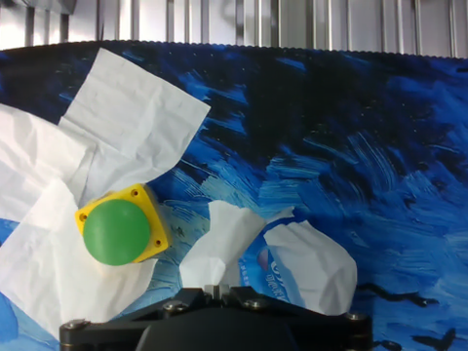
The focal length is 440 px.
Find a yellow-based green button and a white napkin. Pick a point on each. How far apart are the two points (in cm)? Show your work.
Yellow-based green button: at (116, 232), depth ≈ 39.1 cm
White napkin: at (42, 269), depth ≈ 47.1 cm
Offset in the image plane ≈ 11.0 cm
Depth offset = 47.1 - 39.1 = 8.0 cm
Total distance = √(offset in the image plane² + depth offset²) = √(11.0² + 8.0²) = 13.6 cm
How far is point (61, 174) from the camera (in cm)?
47.8
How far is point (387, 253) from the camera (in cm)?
47.4
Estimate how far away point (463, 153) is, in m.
0.482
